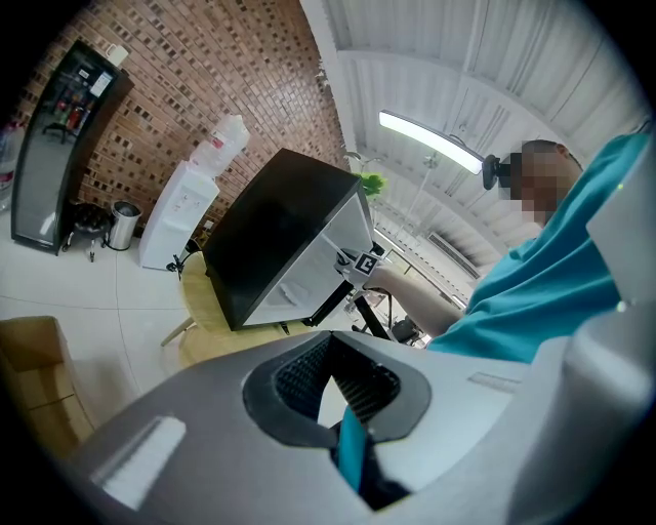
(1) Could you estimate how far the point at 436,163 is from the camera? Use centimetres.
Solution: Somewhere near 154.4cm.
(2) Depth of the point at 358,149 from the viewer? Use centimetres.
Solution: 280.5cm from the camera.
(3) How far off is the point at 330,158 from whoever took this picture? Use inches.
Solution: I'd estimate 94.2in.
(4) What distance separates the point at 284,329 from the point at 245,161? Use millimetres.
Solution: Just about 1789mm.
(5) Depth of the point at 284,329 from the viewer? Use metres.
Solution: Close to 0.551m.
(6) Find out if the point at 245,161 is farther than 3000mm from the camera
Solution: No
